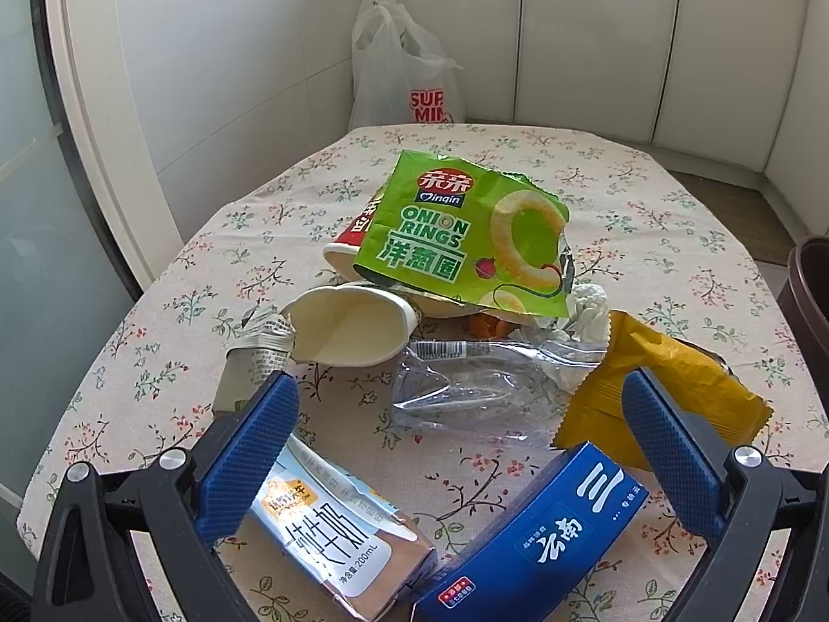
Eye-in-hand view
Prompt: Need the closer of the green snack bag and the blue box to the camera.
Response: blue box

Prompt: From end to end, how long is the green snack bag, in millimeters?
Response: 132

